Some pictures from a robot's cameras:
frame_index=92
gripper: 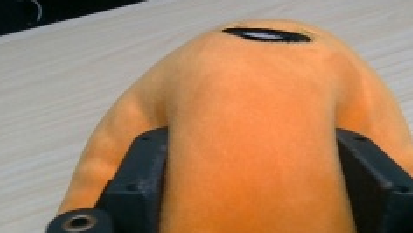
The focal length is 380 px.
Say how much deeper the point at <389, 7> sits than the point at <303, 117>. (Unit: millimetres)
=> 263 mm
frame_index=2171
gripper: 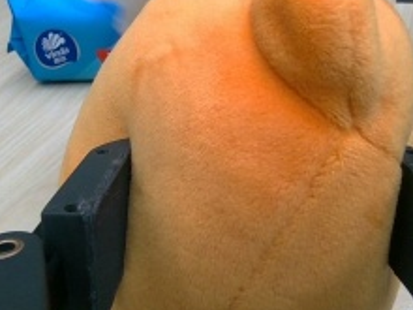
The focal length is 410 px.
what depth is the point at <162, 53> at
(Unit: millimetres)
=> 85 mm
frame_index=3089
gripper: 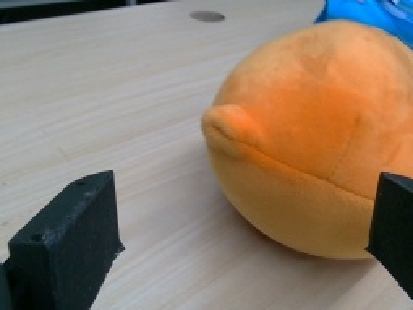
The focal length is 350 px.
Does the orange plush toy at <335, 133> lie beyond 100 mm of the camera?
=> yes
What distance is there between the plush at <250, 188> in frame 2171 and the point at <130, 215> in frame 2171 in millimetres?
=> 27 mm
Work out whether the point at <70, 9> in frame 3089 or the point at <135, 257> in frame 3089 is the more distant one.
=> the point at <70, 9> in frame 3089
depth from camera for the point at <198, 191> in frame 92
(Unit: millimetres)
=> 80 mm
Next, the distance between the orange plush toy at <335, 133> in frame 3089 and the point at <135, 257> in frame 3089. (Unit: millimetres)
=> 119 mm
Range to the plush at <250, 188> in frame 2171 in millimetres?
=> 75 mm
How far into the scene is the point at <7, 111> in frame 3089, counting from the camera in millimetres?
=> 287 mm
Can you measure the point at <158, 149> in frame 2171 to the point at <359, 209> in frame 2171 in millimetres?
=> 40 mm
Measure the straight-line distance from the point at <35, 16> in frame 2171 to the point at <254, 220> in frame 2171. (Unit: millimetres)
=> 270 mm
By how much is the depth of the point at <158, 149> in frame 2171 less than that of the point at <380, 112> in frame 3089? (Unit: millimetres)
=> 55 mm
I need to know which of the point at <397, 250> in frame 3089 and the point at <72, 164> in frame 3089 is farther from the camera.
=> the point at <72, 164> in frame 3089
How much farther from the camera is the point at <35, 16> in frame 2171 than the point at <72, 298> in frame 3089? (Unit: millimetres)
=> 214 mm
